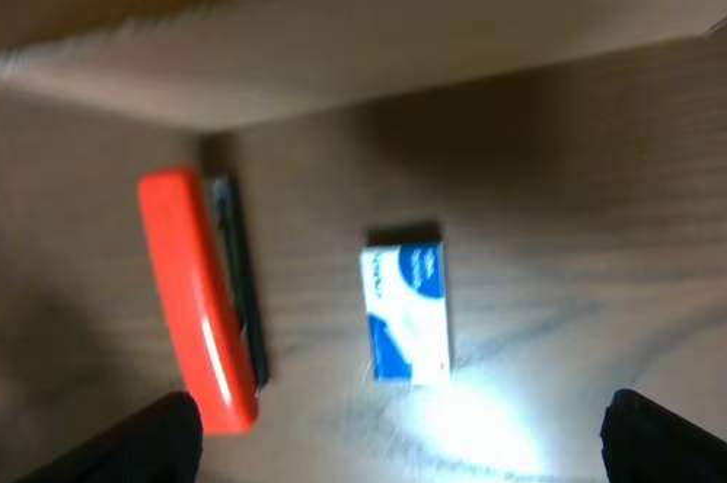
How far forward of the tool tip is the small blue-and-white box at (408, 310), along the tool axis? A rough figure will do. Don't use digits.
eight centimetres
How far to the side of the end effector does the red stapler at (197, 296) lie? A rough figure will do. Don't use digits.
left by seven centimetres
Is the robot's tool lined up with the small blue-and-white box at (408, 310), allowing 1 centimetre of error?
no
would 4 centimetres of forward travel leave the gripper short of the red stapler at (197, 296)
yes
